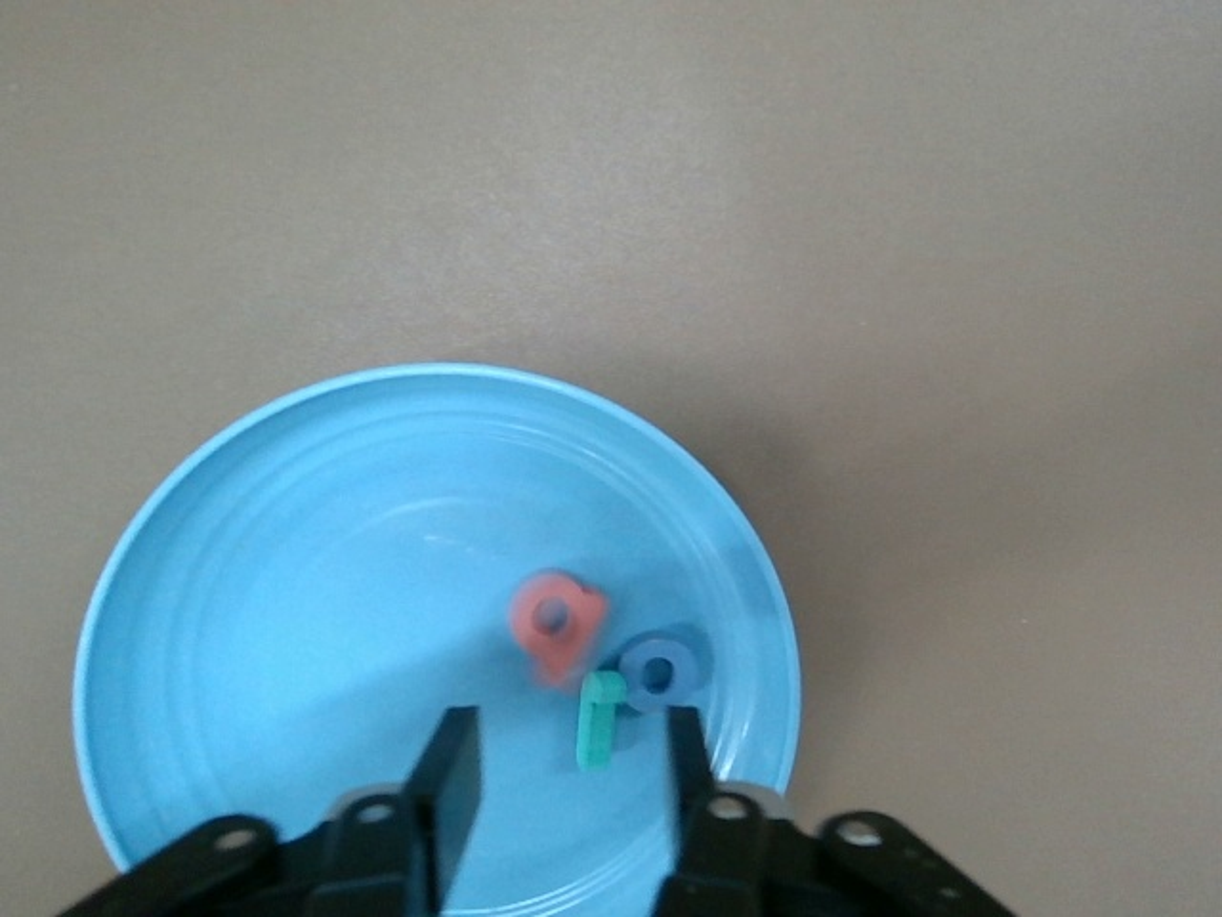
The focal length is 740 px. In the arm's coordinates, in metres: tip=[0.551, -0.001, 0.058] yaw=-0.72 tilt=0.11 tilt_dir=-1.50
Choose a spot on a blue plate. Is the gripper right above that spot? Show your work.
Blue plate: pixel (302, 597)
Going straight down, the gripper lands at: (567, 643)
Offset right in the picture ≈ -0.077 m
Offset up in the picture ≈ 0.018 m
Picture right, in the arm's axes = (cos(yaw), sin(yaw)) = (cos(-0.72), sin(-0.72)) = (0.752, -0.659)
Picture up, in the arm's axes = (-sin(yaw), cos(yaw)) = (0.659, 0.752)
Move = offset right × picture right + offset up × picture up = -0.077 × (0.752, -0.659) + 0.018 × (0.659, 0.752) = (-0.046, 0.064) m
Goal = tip + move = (0.551, -0.001) + (-0.046, 0.064) = (0.505, 0.063) m
Distance to move = √((-0.046)² + 0.064²) = 0.079 m
Lined up (within 0.02 m)? 0.079 ≥ 0.02, so no
